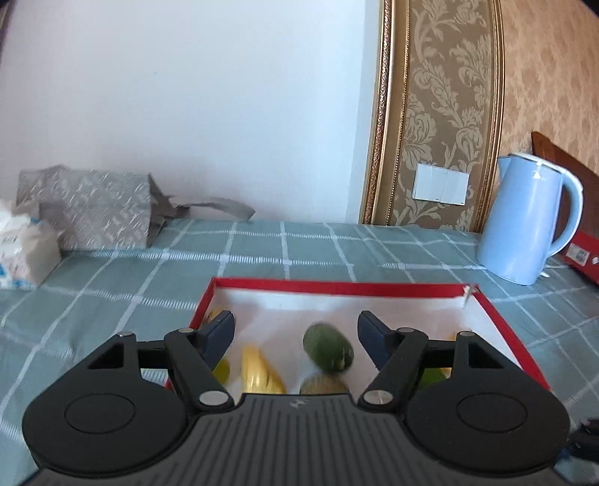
Q: Is point (499,344) nearer to the camera than point (333,187), or the other way round?
A: point (499,344)
Q: How long would a straight line from point (58,227) to point (435,40) be?
A: 0.885 m
Q: I'd like the distance from the camera to point (367,128).
A: 0.583 m
Q: For point (188,140) and point (58,227), how much farther from the camera is the first?
A: 0.284 m
Q: Estimate, in the real 3D scene, the distance from point (67,325) to point (188,140).
A: 0.528 m
Q: Of point (67,325) and point (435,40), which lies nearer to the camera?
A: point (67,325)
